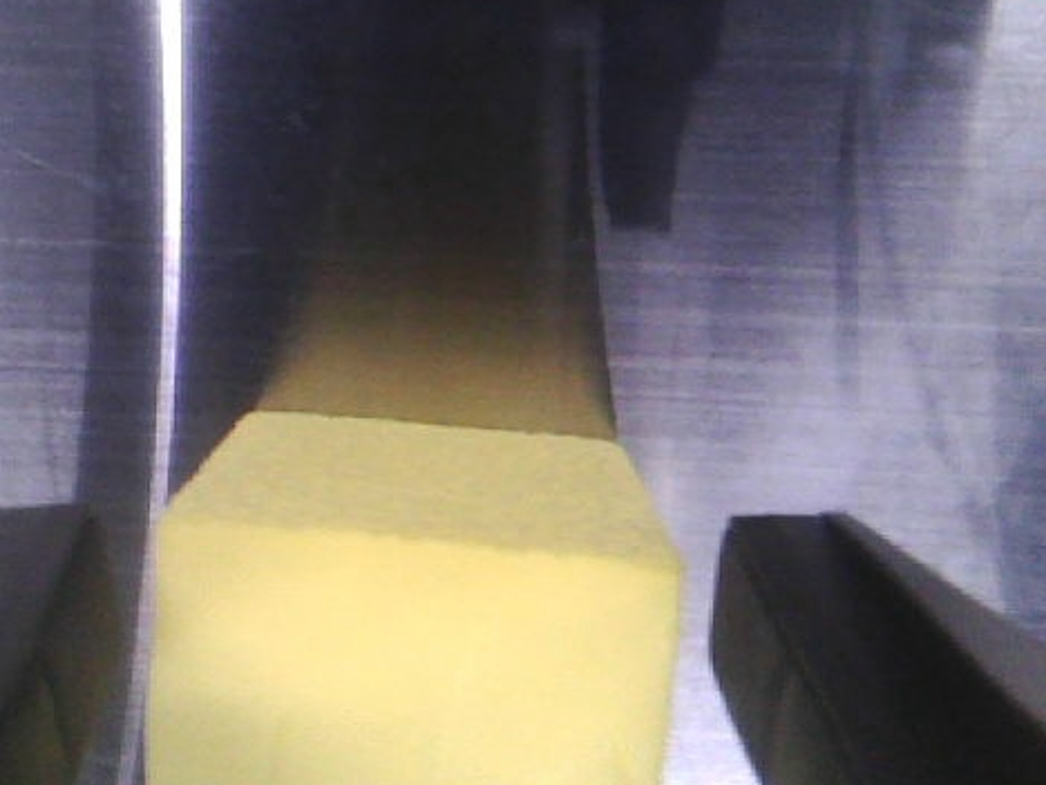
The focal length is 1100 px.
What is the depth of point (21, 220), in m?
0.183
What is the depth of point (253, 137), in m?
0.178
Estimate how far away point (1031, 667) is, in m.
0.082
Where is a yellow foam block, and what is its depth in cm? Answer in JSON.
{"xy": [416, 620], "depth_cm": 12.1}
